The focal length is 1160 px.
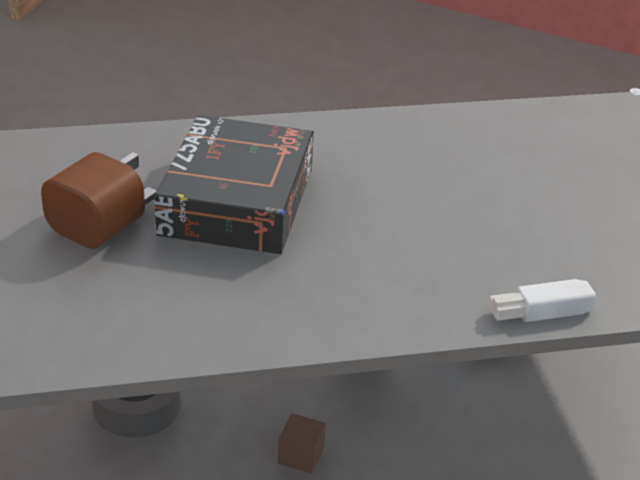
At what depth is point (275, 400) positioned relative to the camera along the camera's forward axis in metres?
0.714

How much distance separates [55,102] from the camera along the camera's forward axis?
327.7 centimetres

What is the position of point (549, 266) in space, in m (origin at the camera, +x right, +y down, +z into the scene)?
(0.123, 0.014, 0.620)

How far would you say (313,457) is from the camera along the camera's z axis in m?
0.659

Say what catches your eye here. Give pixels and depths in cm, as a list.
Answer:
- charger [95,198]: 59.3 cm
- plug [544,301]: 57.5 cm

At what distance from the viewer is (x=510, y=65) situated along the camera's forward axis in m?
3.591

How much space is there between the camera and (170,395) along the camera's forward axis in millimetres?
686

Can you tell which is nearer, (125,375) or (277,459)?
(125,375)

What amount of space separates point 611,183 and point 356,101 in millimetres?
2703

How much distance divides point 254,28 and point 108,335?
323.5 cm

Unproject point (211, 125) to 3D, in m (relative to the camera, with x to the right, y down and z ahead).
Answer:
(-0.062, -0.066, 0.666)

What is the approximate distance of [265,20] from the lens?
376.0 centimetres

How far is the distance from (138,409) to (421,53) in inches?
120.43

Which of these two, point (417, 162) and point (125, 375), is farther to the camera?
point (417, 162)

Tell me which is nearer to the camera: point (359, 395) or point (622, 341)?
point (622, 341)

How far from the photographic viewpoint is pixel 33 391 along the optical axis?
1.724 ft

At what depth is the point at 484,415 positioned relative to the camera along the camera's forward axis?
712 millimetres

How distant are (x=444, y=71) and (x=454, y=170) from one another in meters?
2.902
